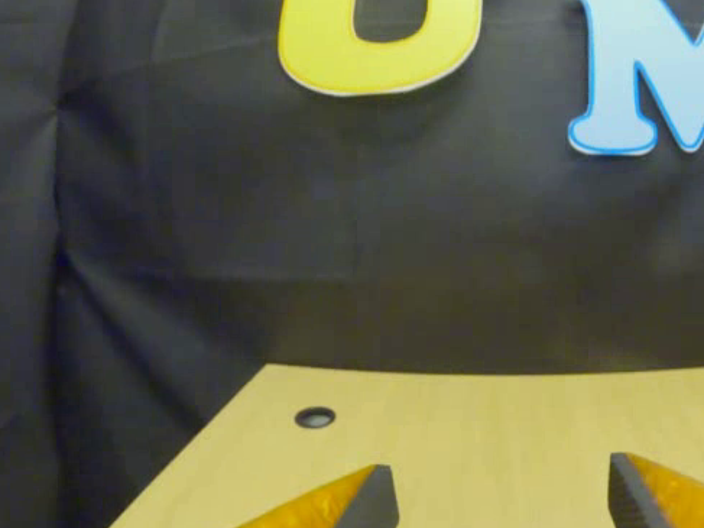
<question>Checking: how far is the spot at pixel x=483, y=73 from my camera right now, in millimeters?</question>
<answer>Close to 560 millimeters.</answer>
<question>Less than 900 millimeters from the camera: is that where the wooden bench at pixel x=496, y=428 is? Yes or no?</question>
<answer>Yes.</answer>
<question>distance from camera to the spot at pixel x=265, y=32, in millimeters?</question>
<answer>Estimated at 634 millimeters.</answer>
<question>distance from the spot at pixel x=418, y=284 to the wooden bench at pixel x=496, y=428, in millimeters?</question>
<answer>roughly 253 millimeters</answer>
